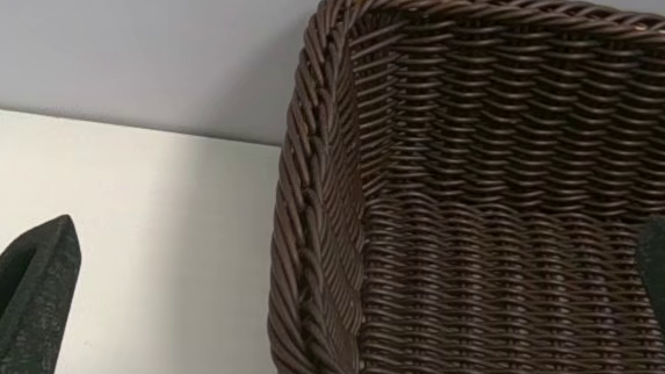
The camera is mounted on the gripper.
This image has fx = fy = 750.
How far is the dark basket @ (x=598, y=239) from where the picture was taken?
0.369m
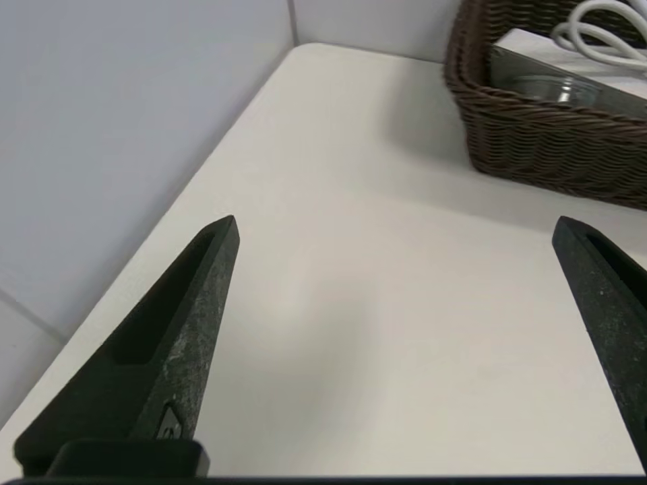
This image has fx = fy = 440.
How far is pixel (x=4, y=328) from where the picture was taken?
0.274m
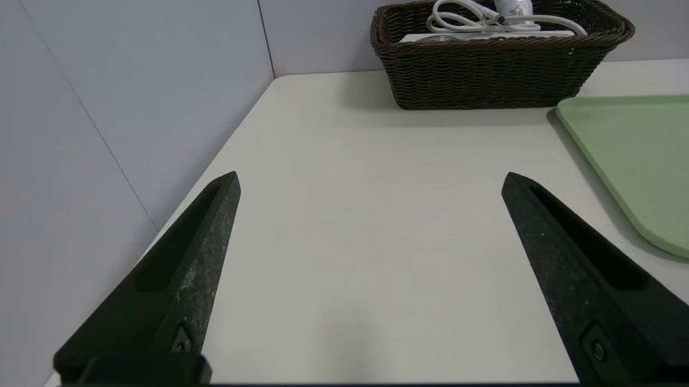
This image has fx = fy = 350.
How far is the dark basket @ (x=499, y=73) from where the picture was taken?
0.431m
